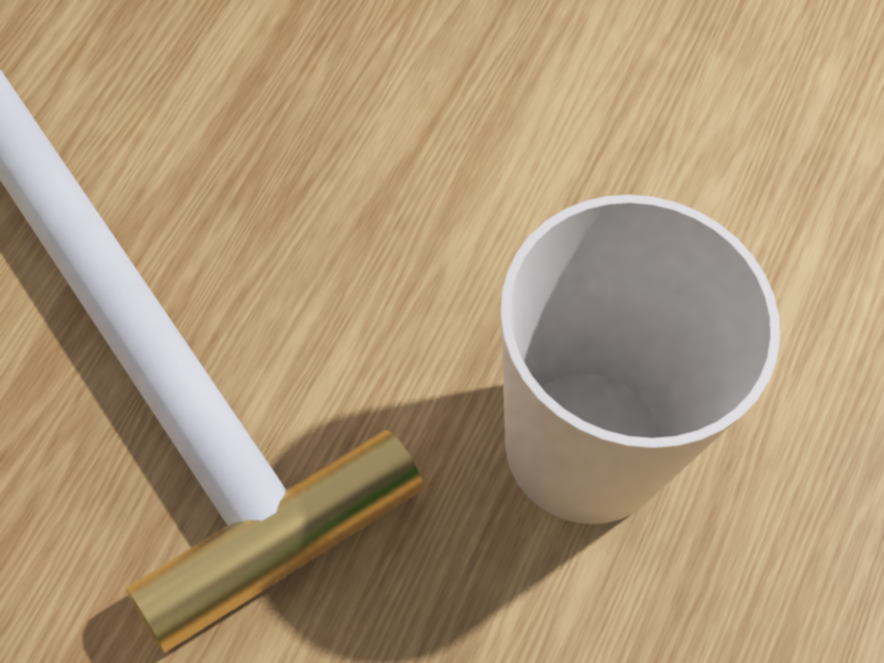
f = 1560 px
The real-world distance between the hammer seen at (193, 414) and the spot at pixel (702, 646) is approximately 8.1 inches.
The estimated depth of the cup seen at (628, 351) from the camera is 23.5 inches.
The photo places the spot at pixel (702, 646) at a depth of 22.7 inches.
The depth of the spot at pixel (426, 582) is 22.8 inches.
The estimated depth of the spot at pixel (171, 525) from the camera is 22.9 inches.
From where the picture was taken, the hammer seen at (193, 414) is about 22.6 inches away.
